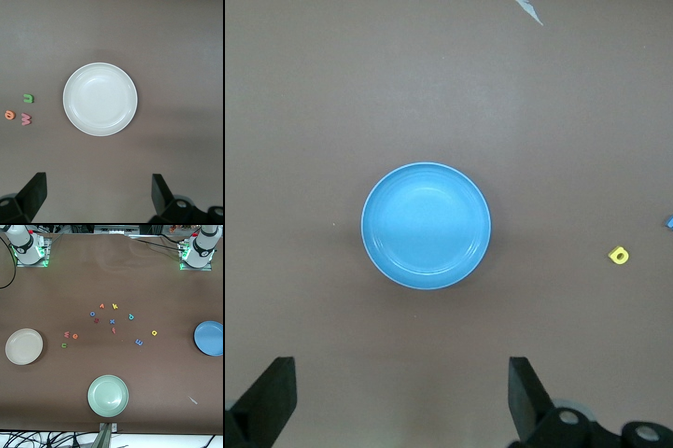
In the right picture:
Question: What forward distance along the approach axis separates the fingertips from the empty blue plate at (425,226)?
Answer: Approximately 40.8 cm

